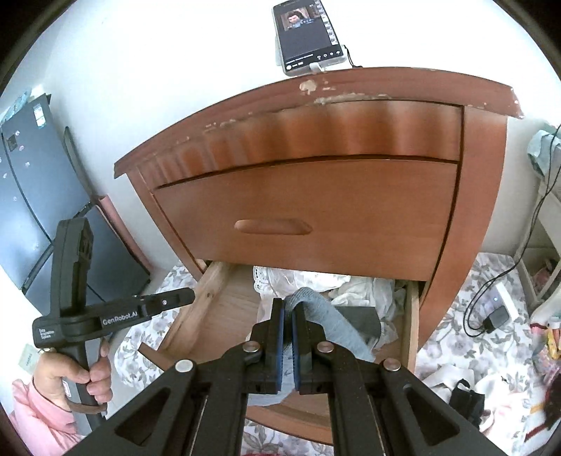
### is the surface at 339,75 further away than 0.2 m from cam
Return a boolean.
False

